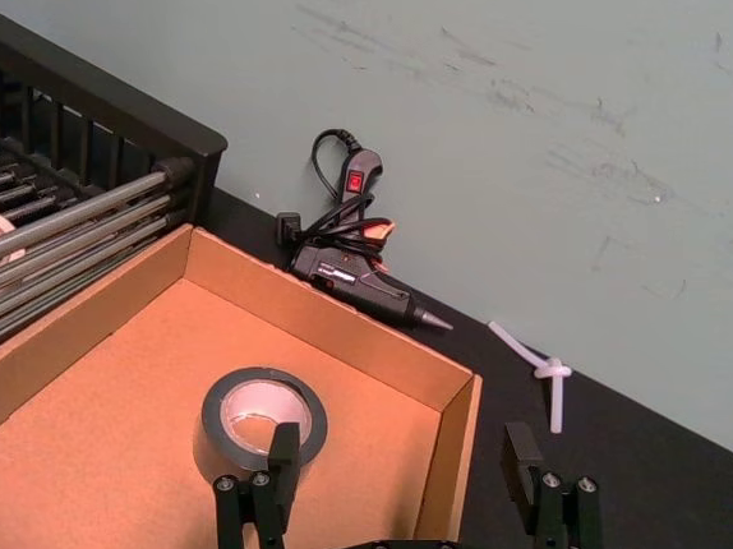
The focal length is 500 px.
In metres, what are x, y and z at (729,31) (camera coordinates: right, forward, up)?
(0.199, 0.270, 0.134)

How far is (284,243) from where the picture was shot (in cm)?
38.8

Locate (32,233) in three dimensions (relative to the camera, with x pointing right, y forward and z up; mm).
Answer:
(-135, 207, 17)

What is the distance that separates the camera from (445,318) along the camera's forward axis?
0.398 meters

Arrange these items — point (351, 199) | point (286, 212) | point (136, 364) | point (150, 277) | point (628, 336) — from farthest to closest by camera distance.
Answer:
1. point (286, 212)
2. point (628, 336)
3. point (351, 199)
4. point (150, 277)
5. point (136, 364)

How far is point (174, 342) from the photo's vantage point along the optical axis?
0.286 meters

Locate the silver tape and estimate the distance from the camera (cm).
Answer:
(259,420), 26.4 cm

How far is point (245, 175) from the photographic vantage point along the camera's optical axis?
16.49 inches

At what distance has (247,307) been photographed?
32.4 cm

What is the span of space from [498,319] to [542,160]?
0.134 meters

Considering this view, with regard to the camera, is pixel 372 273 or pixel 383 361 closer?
pixel 383 361

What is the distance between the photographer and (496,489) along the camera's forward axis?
0.285 m

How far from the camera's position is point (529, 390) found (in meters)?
0.364

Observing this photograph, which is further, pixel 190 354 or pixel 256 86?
pixel 256 86

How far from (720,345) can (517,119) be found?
224 mm

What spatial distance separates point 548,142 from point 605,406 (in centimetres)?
21.0

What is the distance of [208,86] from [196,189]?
13.6cm

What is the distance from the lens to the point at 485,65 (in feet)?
1.048

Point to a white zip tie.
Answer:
(542,373)
